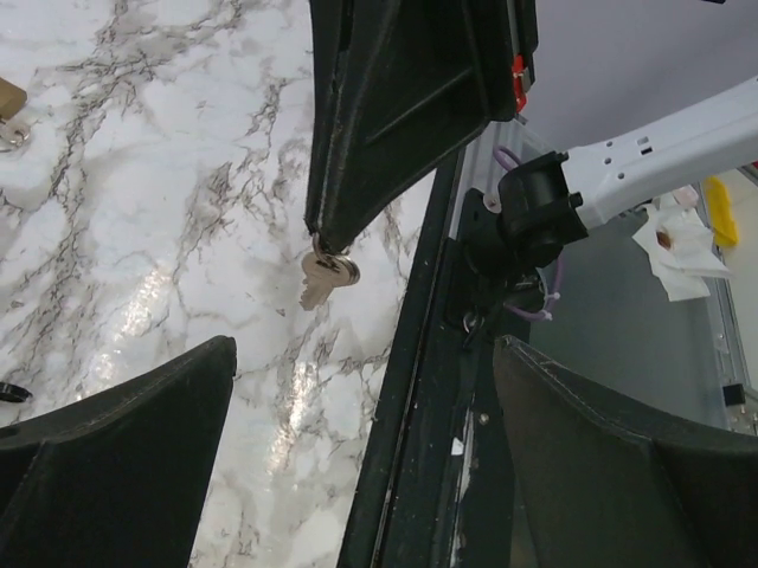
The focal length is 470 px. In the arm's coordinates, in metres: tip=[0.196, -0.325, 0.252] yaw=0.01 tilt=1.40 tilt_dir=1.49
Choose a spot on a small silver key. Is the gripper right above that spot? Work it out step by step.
Small silver key: at (333, 272)
Spot straight below the gripper: (222, 457)
Gap right in the picture: about -0.008 m (measured in the arm's xy plane; from this camera angle, the point appears right of the landing spot)
Gap up in the picture: about 0.031 m
Picture right, in the arm's axes = (cos(yaw), sin(yaw)) = (cos(0.01), sin(0.01)) = (1.000, 0.010)
Picture up, in the arm's axes = (-sin(yaw), cos(yaw)) = (-0.010, 1.000)
Move = gap right * picture right + gap up * picture up = -0.008 * (1.000, 0.010) + 0.031 * (-0.010, 1.000) = (-0.008, 0.031) m
Goal = tip + move = (0.196, -0.325) + (-0.008, 0.031) = (0.188, -0.294) m
Length of the move = sqrt((-0.008)^2 + 0.031^2) = 0.032 m
Lined up (within 0.02 m)? 0.032 >= 0.02, so no
